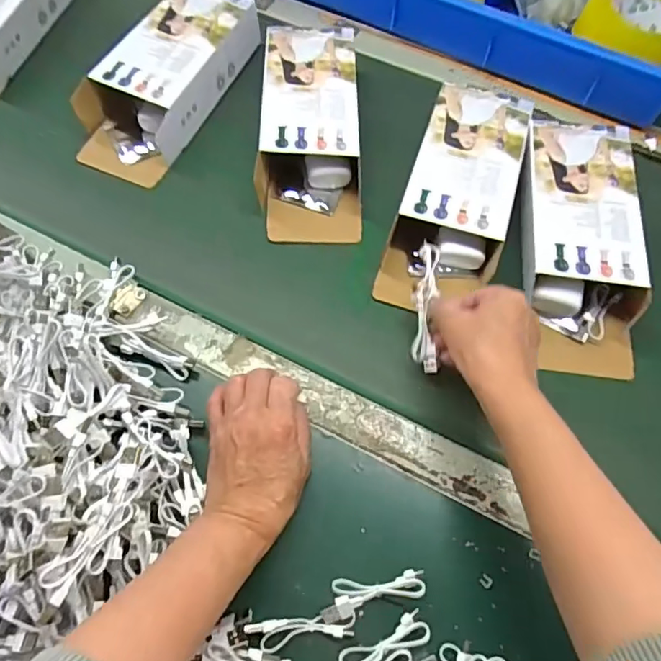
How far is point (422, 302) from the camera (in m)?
0.456
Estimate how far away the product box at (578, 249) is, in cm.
50.6
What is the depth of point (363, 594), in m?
0.367
